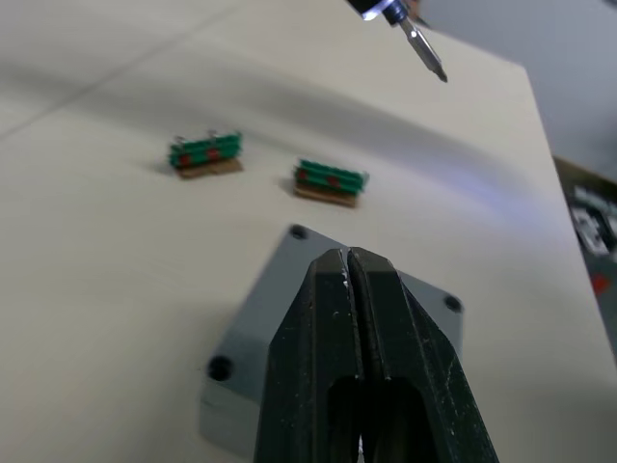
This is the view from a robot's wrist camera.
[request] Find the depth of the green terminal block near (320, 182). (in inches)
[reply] 9.5 inches
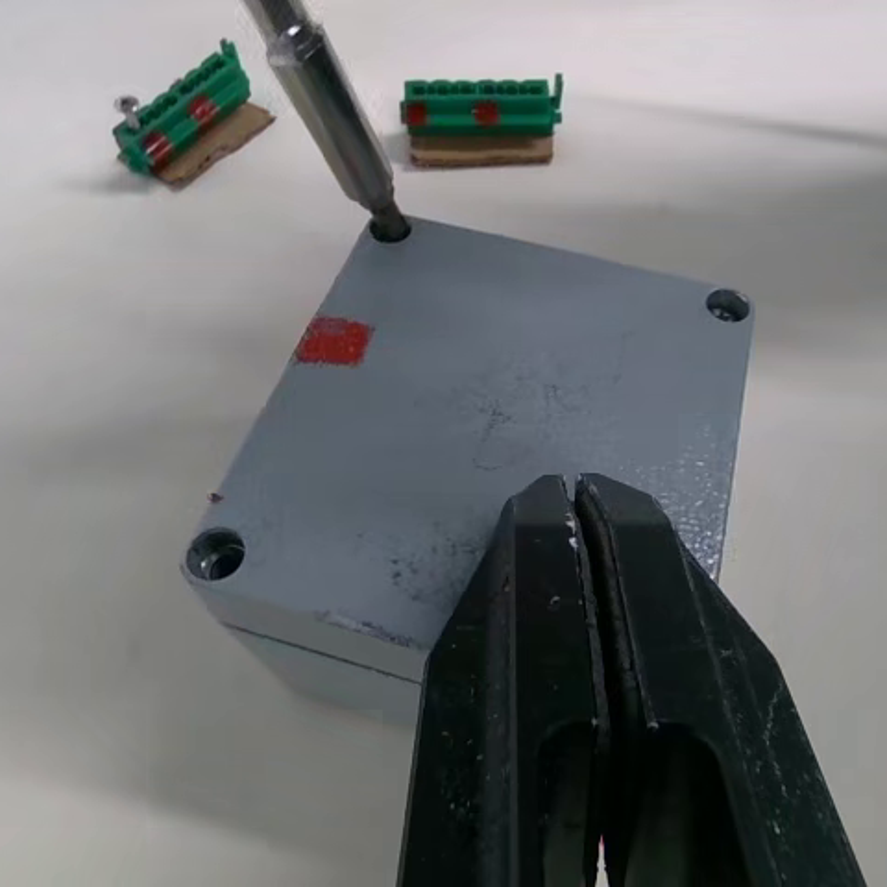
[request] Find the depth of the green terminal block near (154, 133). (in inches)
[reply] 8.0 inches
